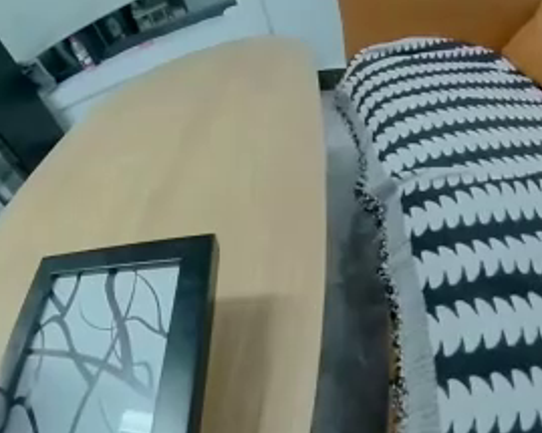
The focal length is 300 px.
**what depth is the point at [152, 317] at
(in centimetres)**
About 11.9 centimetres from the camera.

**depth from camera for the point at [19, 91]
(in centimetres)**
Estimated at 115.6 centimetres.

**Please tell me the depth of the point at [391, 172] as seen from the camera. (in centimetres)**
The camera is 38.7 centimetres from the point at [391, 172].

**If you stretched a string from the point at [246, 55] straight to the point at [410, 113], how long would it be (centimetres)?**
That's roughly 28.4 centimetres.

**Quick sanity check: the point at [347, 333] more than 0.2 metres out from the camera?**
yep

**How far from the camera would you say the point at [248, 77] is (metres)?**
The camera is 0.461 metres from the point at [248, 77].

